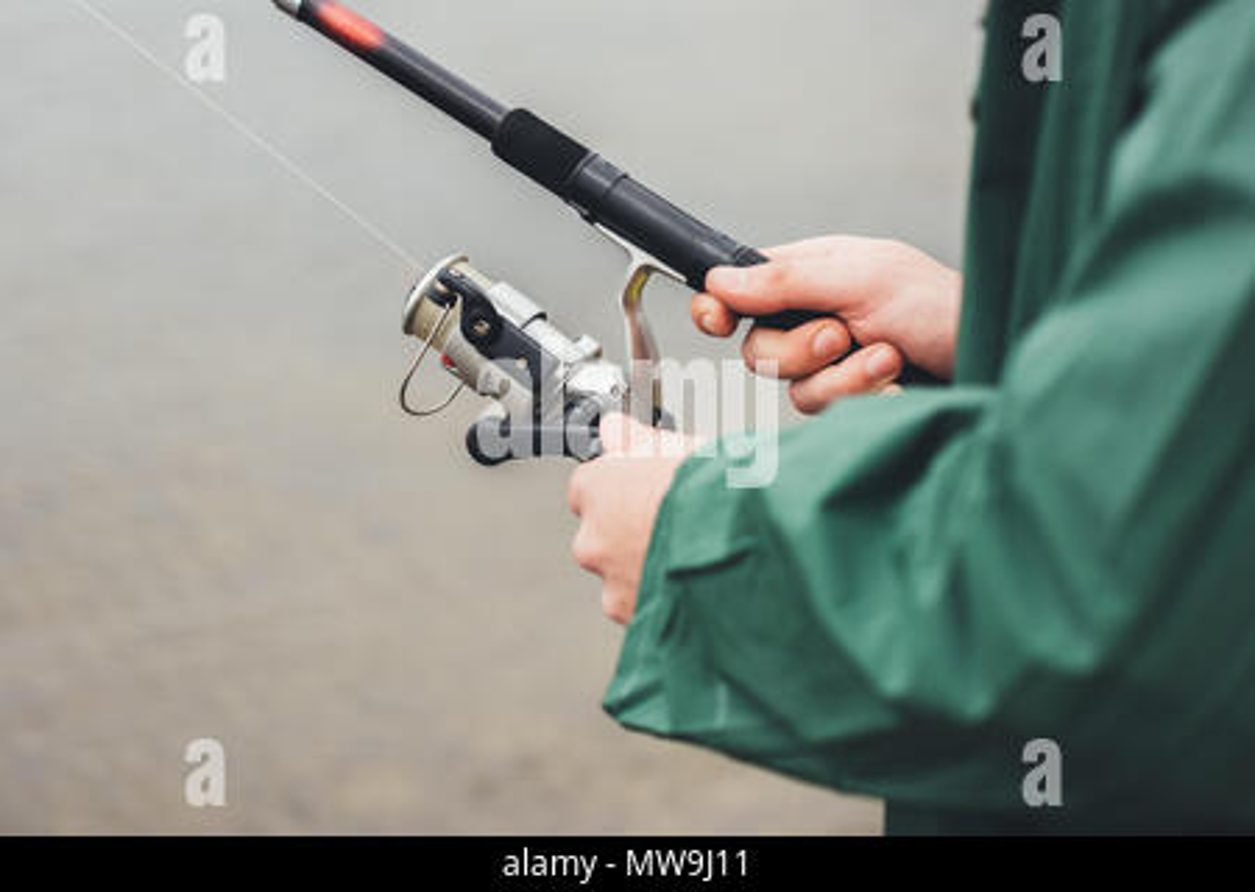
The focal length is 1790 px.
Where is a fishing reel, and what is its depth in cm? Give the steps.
Position in the image: (522, 366)
Edge pixels: (405, 310), (659, 422)
Span in the image = √((659 − 405)² + (422 − 310)²) = 278 px
Real span ≈ 12.5 cm
Distance = focal length × real span ÷ span in the image = 1790 × 12.5 ÷ 278 = 80.5 cm
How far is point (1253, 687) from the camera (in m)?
0.489
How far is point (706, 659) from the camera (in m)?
0.569
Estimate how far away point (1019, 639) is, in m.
0.488
